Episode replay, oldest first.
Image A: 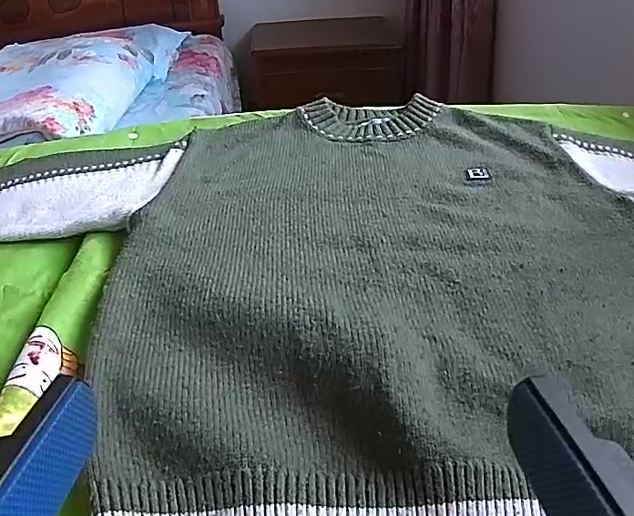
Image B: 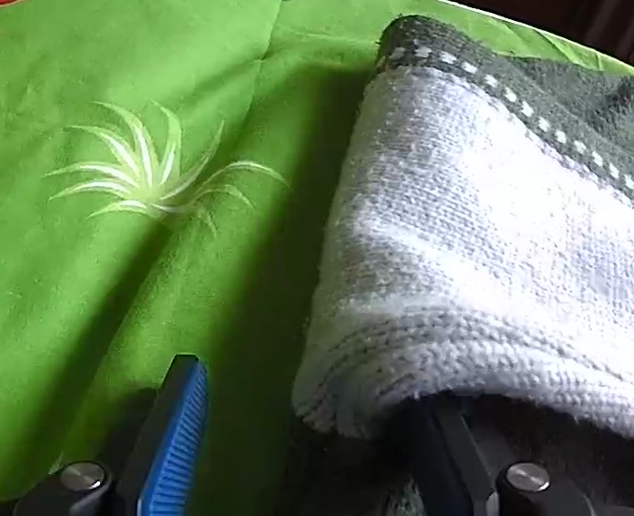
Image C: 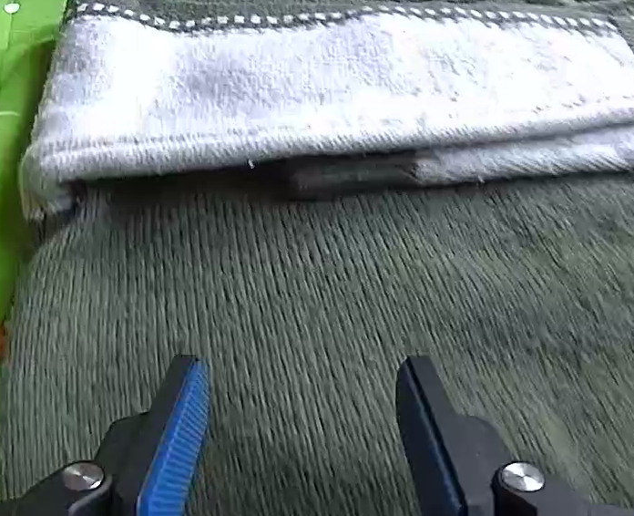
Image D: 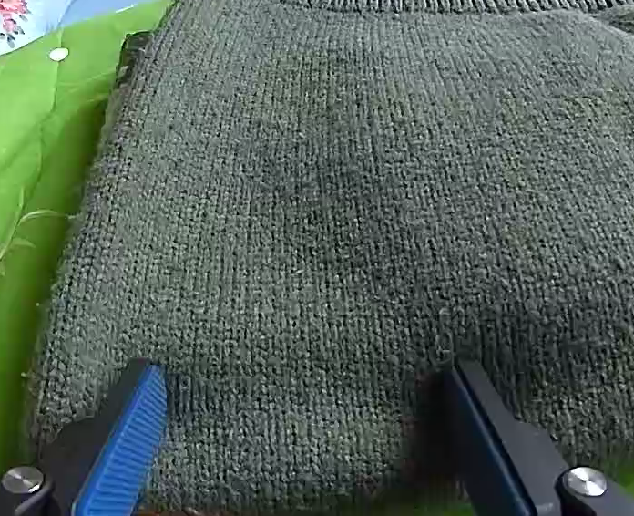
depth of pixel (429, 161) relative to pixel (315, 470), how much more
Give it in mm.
43 millimetres

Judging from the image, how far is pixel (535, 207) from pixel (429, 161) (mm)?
33 millimetres

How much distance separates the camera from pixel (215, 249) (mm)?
143 millimetres

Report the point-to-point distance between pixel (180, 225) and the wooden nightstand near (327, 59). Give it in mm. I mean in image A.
1354 millimetres

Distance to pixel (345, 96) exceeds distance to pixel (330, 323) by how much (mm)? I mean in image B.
90 millimetres

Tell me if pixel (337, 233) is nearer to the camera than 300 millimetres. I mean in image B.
Yes

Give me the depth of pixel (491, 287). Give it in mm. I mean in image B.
135 millimetres

